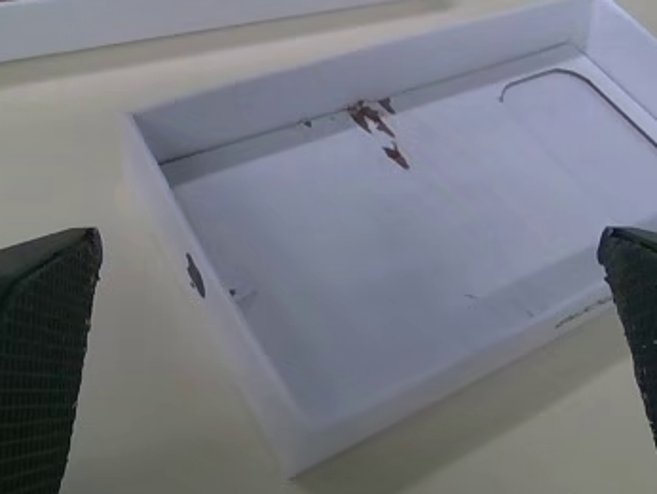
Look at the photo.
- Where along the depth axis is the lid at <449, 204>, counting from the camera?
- 0.207 m
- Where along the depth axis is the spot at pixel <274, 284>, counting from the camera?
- 0.181 m
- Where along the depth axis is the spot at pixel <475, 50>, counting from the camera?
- 0.244 m
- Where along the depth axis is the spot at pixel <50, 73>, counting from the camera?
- 0.219 m
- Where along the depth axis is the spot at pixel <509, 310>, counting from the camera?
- 0.188 m
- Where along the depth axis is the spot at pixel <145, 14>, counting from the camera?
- 0.226 m
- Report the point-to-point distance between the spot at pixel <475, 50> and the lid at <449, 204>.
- 0.066 m
